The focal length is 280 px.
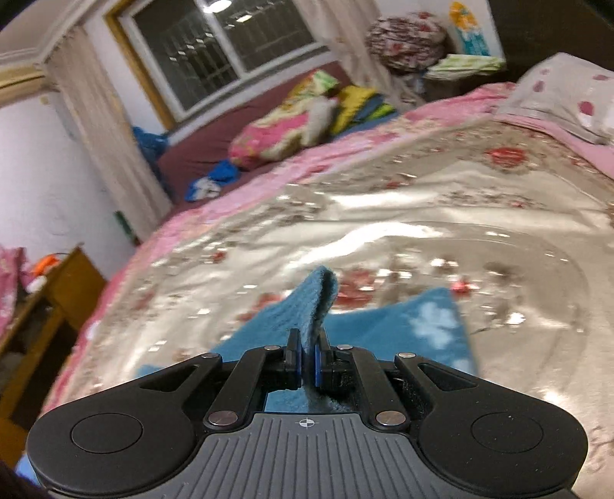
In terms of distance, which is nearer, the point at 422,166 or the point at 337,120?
the point at 422,166

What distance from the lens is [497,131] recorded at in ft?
1.763

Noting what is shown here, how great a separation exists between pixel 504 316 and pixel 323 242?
0.313 meters

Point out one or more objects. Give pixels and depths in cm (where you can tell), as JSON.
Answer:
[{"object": "wooden cabinet", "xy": [42, 307]}, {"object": "pillow", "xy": [563, 96]}, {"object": "sleeve cuff", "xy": [318, 303], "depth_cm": 13.2}]

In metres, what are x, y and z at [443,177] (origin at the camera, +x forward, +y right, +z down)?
(0.491, 0.262, -0.167)

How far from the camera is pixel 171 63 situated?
1.762 m

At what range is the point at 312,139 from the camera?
4.509 ft

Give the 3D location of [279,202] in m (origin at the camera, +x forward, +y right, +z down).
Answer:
(0.722, -0.072, -0.159)

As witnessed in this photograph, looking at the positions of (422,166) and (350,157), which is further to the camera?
(350,157)

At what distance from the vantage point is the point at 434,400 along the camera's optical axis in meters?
0.059

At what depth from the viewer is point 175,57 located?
68.46 inches

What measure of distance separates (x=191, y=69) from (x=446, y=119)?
2.124m

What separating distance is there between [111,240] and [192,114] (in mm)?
1222

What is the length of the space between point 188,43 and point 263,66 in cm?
74.1

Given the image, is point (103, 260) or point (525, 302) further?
point (103, 260)

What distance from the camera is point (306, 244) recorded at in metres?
0.505

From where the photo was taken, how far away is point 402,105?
148.6cm

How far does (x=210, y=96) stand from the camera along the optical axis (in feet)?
6.405
